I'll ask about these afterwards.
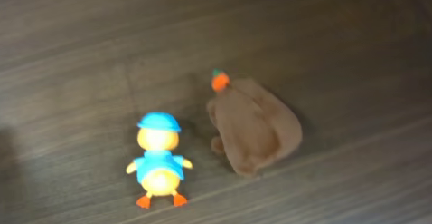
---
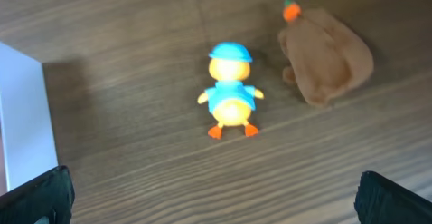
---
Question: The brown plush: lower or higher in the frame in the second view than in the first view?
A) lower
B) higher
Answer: B

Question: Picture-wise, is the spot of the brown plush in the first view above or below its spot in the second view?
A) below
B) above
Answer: A

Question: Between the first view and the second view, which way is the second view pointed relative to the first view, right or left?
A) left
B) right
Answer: A

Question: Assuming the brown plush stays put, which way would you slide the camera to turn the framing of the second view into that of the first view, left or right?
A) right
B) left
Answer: A

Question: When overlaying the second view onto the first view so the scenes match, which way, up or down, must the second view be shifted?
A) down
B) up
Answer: A

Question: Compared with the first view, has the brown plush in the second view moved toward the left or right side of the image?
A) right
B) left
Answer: A

